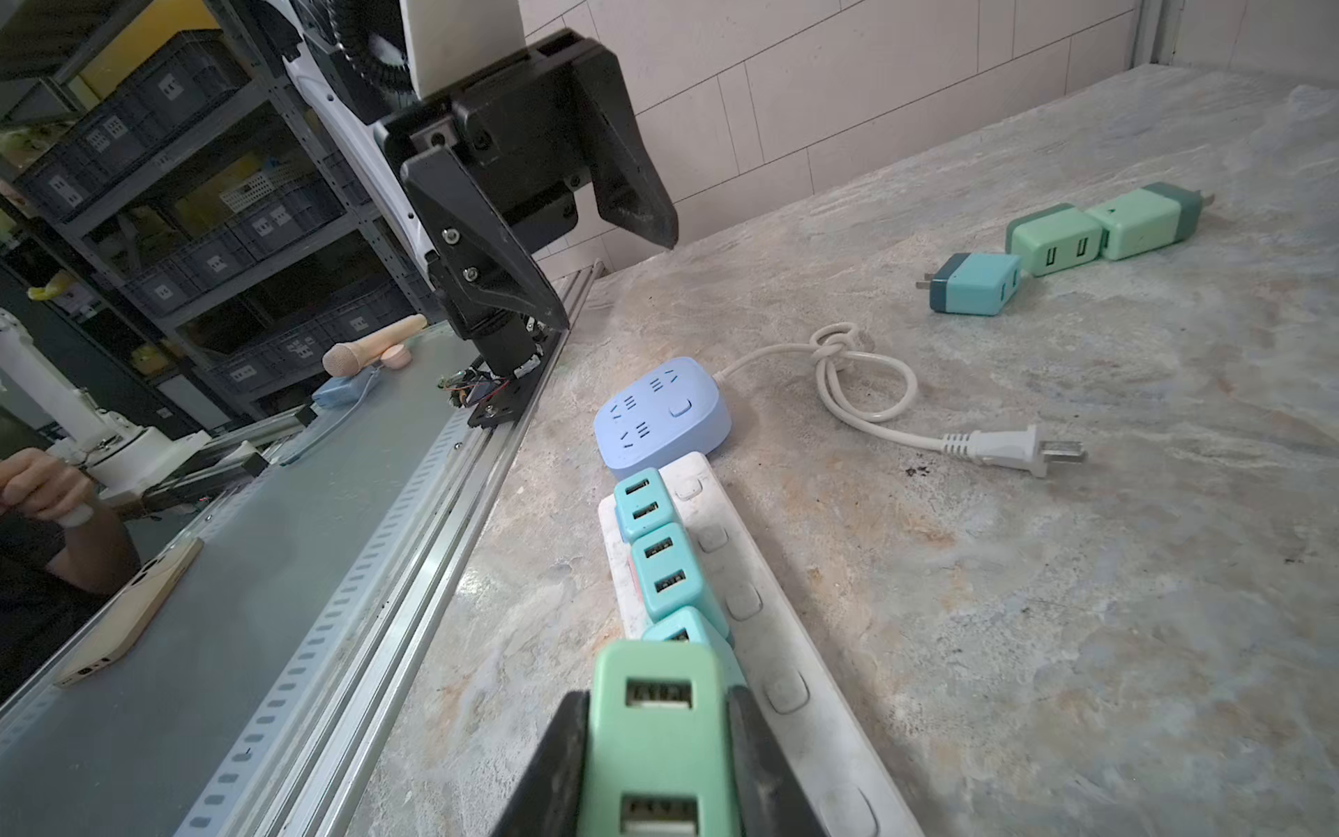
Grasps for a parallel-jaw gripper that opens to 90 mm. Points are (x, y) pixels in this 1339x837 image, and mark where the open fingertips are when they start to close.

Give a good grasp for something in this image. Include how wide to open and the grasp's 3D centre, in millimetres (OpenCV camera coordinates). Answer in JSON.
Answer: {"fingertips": [[917, 308], [1037, 286]], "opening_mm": 75, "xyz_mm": [247, -103, 356]}

